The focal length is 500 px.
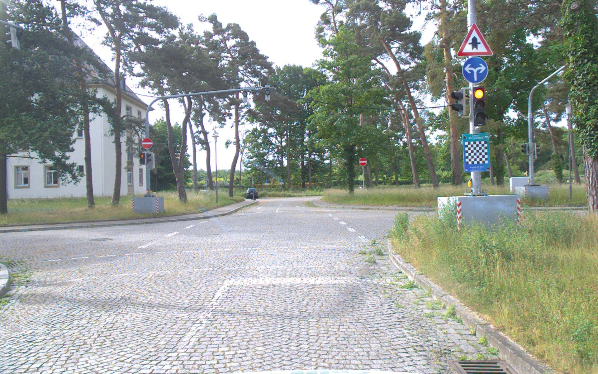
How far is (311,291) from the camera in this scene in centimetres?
747

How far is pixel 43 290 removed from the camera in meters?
8.63

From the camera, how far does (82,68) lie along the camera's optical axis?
27.5 meters

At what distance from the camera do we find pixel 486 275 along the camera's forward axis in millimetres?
6909

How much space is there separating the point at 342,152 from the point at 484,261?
34396 millimetres

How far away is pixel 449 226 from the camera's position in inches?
361

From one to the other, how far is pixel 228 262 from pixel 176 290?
2525mm

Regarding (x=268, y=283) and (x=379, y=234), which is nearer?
(x=268, y=283)

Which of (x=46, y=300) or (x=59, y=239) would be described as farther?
(x=59, y=239)

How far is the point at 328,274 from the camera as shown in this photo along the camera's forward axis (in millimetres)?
8719

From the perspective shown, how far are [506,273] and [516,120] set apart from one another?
39.1 metres

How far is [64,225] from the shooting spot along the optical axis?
930 inches

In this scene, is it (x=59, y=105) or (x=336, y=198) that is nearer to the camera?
(x=59, y=105)

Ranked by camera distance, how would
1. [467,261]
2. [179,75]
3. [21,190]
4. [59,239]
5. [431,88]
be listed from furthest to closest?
1. [21,190]
2. [431,88]
3. [179,75]
4. [59,239]
5. [467,261]

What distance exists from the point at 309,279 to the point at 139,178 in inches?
2300

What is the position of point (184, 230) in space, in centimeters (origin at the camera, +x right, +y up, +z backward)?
(-441, -163, -1863)

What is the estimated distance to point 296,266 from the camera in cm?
958

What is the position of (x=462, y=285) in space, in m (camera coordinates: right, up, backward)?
(2.10, -1.28, -6.67)

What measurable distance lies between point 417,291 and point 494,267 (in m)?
1.16

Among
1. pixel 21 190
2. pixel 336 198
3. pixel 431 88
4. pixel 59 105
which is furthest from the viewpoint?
pixel 21 190

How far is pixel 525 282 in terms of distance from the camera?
20.1 feet

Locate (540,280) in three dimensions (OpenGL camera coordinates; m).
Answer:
(2.78, -1.08, -5.89)

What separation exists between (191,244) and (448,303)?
29.2 feet
